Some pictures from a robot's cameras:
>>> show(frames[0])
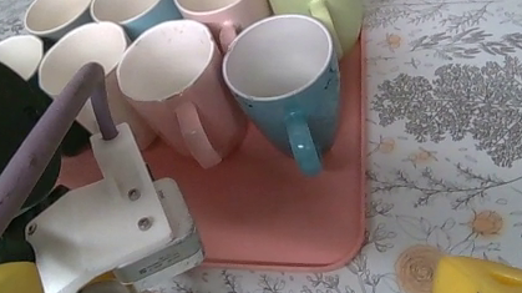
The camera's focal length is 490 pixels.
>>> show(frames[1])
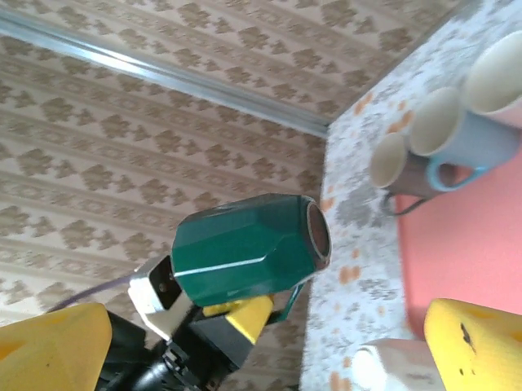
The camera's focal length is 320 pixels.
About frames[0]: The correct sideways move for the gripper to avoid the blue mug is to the right.
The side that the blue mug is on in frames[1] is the right.
